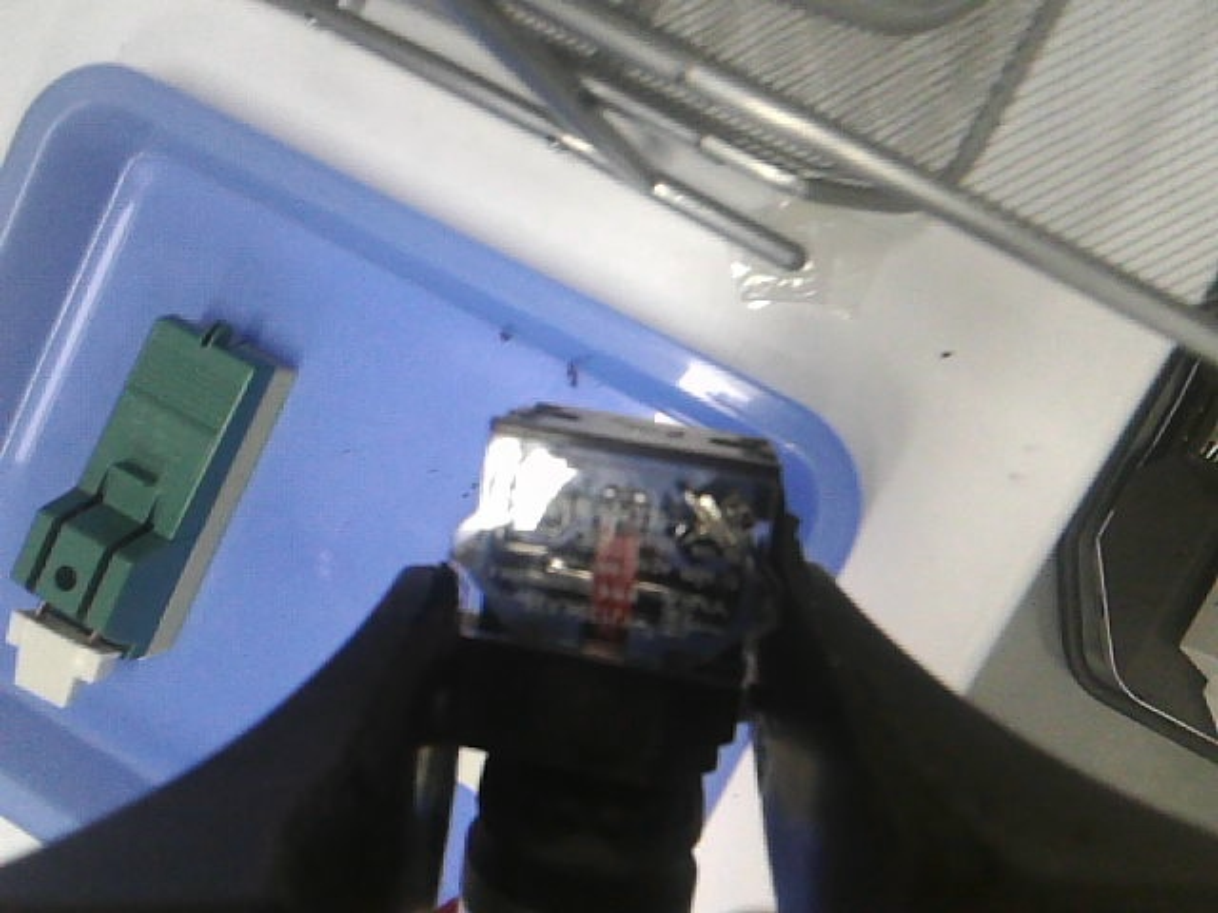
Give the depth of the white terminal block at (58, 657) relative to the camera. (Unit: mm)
324 millimetres
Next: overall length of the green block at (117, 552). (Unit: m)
0.112 metres
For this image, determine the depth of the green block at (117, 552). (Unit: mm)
315 millimetres
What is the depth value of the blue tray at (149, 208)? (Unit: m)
0.361 metres
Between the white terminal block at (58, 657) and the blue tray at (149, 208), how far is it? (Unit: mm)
167 millimetres
